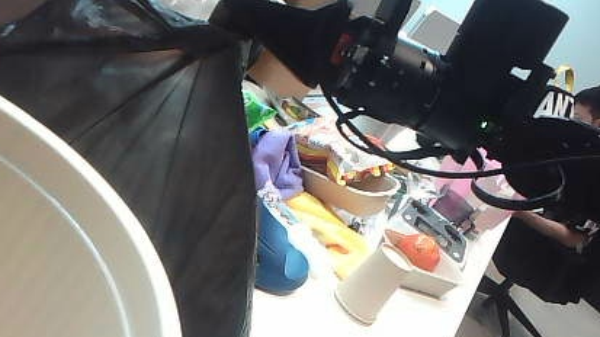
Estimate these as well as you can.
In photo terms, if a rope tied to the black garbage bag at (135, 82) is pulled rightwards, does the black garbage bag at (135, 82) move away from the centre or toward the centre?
toward the centre

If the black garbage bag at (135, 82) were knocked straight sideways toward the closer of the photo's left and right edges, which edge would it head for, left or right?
left

